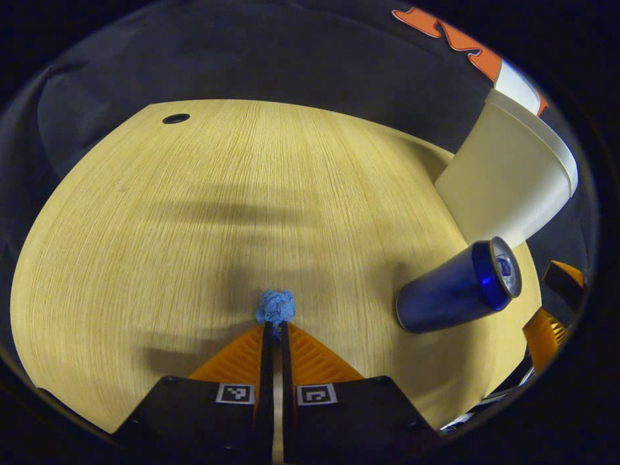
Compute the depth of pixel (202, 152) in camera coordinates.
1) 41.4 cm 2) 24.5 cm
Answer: 2)
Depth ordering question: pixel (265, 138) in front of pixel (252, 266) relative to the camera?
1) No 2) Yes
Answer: 1)
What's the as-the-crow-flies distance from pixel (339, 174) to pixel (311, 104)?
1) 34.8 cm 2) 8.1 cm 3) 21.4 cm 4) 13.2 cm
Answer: 1)
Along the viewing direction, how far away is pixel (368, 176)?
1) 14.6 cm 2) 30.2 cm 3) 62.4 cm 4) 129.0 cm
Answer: 2)
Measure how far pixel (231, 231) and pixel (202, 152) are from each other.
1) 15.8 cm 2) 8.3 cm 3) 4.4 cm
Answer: 1)
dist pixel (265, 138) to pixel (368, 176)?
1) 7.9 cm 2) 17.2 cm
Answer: 2)
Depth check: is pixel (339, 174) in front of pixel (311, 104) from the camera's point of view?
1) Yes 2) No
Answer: 1)
